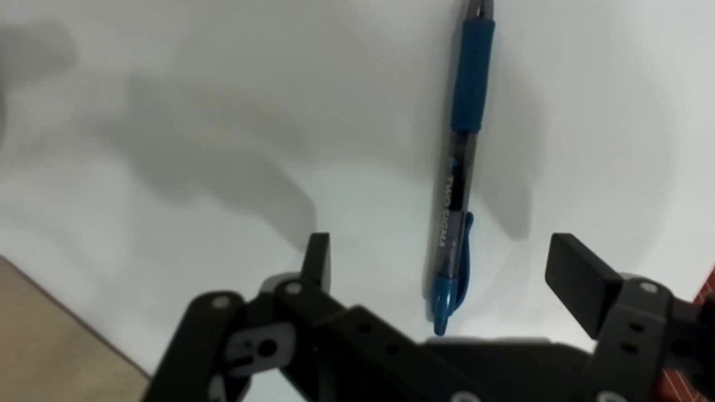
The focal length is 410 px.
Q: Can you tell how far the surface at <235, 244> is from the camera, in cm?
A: ~16.7 cm
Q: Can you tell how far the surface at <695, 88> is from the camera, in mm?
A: ~167 mm
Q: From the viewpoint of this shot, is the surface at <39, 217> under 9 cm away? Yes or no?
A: no
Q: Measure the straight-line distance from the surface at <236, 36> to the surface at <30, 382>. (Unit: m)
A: ~0.168 m
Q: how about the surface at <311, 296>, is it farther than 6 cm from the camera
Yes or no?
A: yes
